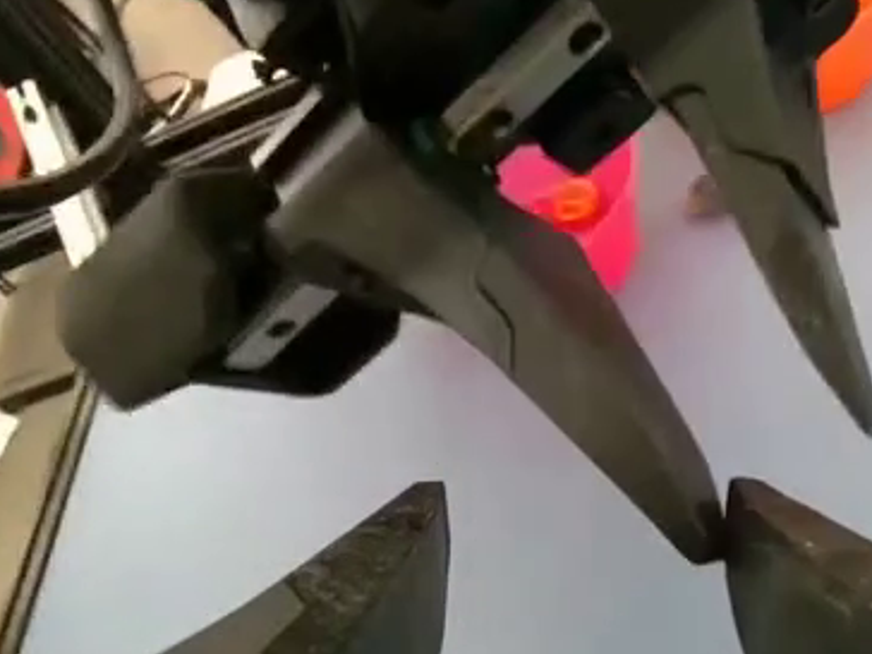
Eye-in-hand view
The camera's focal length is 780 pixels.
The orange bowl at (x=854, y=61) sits 33.4 cm from the camera.
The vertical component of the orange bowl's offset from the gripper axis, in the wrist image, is 7.3 cm up.
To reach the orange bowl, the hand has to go right.
